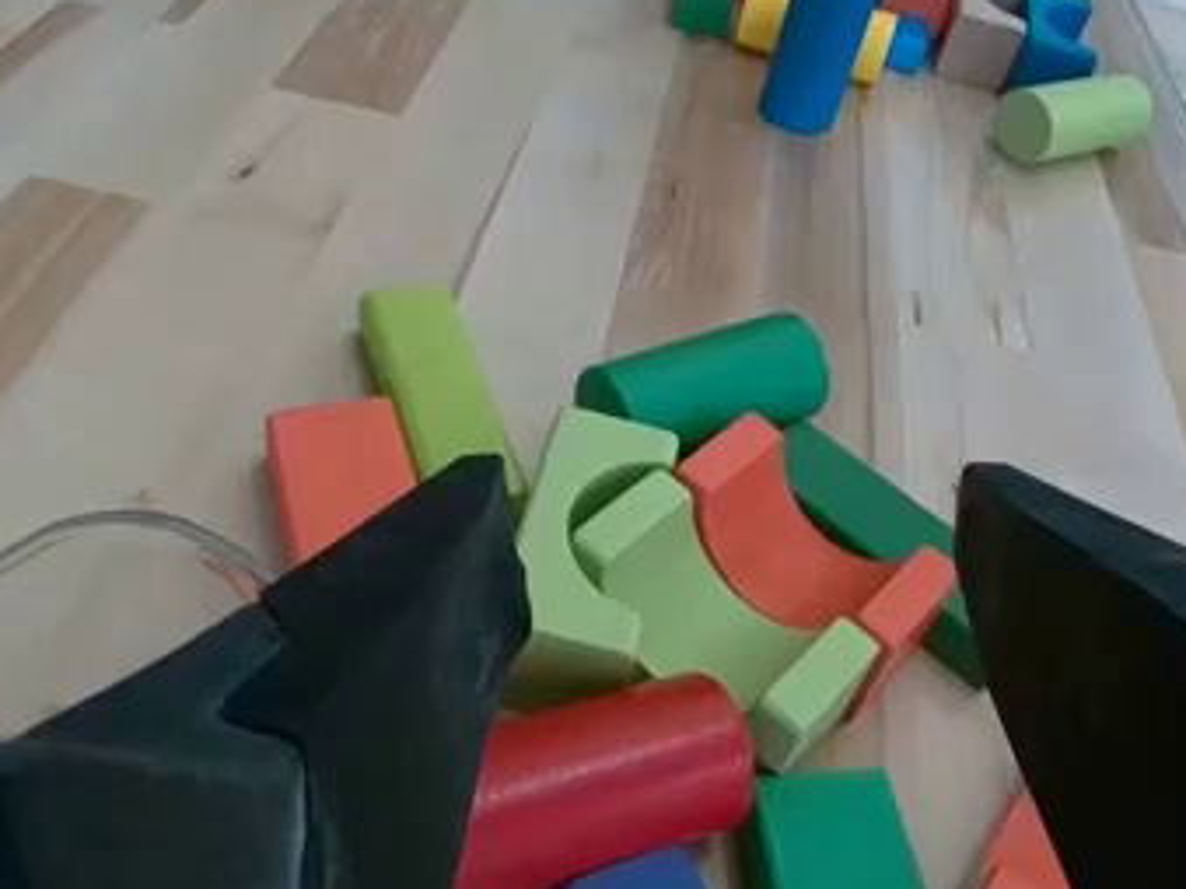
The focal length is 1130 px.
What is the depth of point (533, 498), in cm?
24.1
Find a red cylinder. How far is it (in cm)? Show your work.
Location: (620, 775)
Edge pixels: (561, 708), (613, 864)
Apparent span = √((613 − 561)² + (864 − 708)²) = 164 px
Real span ≈ 2.8 cm
Distance = focal length × real span ÷ apparent span = 1130 × 2.8 ÷ 164 = 19.3 cm
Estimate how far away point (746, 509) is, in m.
0.257
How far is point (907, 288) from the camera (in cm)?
37.1
